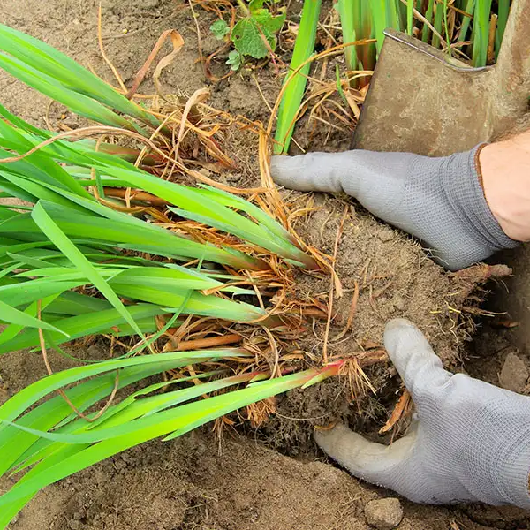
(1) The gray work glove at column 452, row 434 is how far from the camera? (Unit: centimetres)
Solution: It's roughly 66.3 centimetres from the lens.
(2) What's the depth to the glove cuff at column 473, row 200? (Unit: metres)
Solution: It's about 0.687 metres away.
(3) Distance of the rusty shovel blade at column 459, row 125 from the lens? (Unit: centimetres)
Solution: That's 73.2 centimetres.
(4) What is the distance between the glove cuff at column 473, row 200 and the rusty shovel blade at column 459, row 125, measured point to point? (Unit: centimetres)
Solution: Estimated: 8.3 centimetres.
